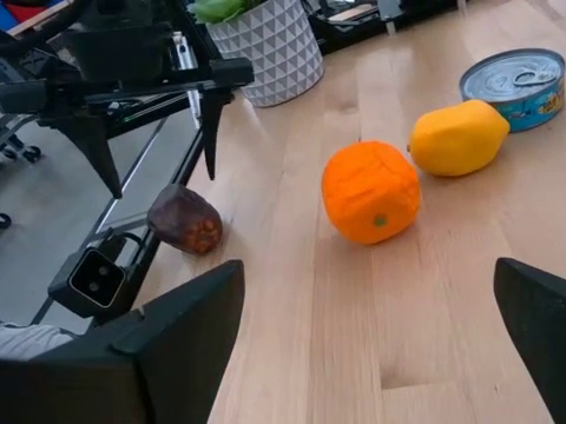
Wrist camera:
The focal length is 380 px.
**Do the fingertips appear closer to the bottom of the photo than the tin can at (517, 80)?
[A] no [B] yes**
[B]

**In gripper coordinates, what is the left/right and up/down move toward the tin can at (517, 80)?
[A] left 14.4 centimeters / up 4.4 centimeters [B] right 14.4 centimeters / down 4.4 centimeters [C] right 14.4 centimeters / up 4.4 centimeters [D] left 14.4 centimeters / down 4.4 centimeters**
[C]

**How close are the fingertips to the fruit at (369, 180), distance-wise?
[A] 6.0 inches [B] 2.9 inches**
[A]

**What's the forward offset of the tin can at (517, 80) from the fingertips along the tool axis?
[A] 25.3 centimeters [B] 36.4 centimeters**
[A]

